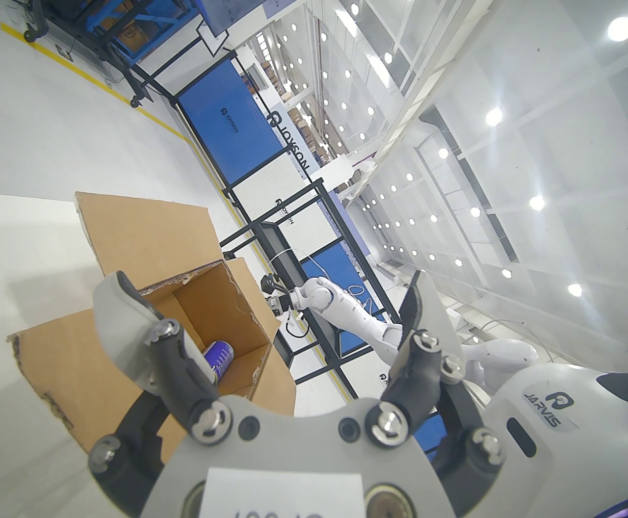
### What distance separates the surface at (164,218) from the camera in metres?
0.36 m.

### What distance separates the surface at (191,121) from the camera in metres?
3.17 m.

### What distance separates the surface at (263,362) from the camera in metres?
0.46 m.

